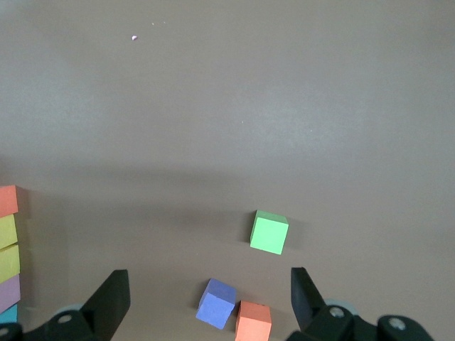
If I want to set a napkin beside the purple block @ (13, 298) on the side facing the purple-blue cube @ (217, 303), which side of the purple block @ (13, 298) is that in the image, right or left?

right

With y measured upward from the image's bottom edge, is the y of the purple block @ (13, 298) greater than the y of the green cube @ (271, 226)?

no

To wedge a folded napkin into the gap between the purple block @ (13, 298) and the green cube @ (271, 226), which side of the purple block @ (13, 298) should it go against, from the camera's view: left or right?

right

